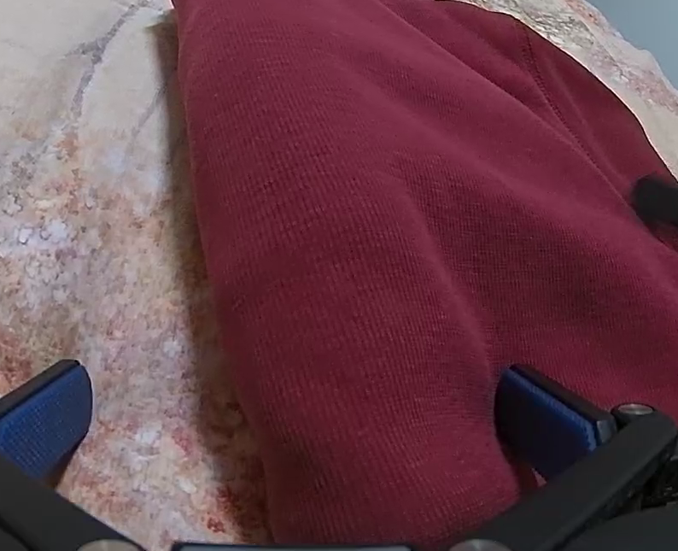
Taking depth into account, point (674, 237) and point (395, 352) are 17cm apart.
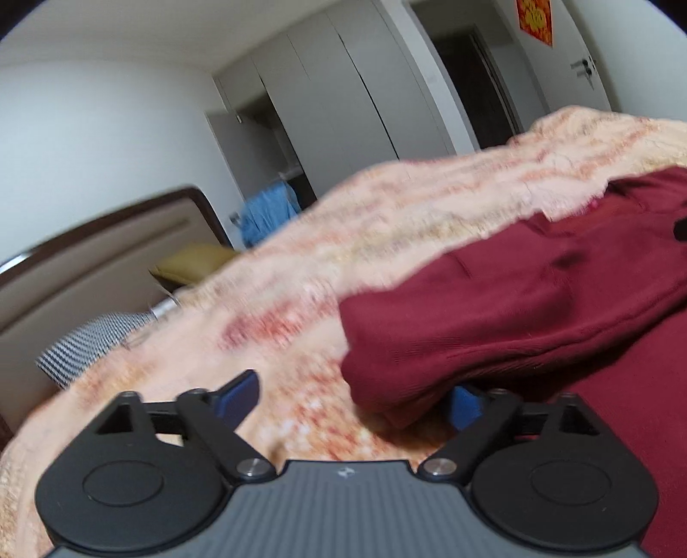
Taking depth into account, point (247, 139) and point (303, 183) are 77cm apart.
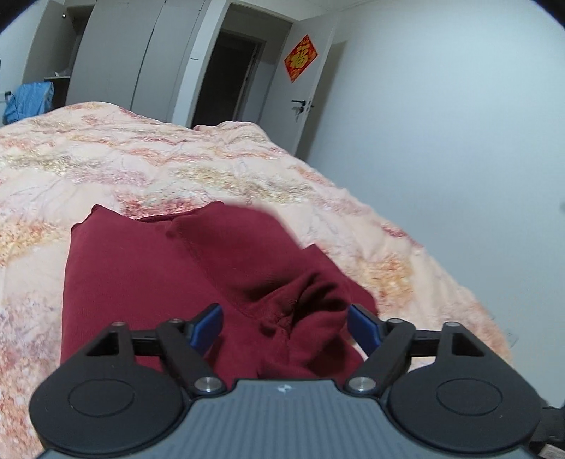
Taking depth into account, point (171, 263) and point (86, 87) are 305cm apart.
